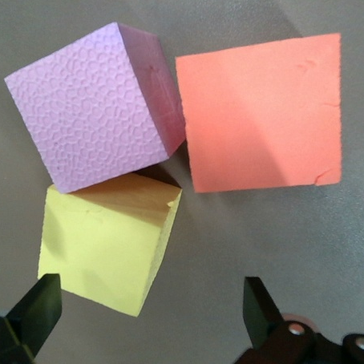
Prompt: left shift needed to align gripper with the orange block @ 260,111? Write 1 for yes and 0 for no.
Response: 0

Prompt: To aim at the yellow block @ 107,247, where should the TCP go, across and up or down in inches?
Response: Left: 0.9 inches and up: 1.0 inches.

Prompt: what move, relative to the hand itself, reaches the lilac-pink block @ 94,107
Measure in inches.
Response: Left: 0.9 inches, up: 3.7 inches and back: 0.8 inches.

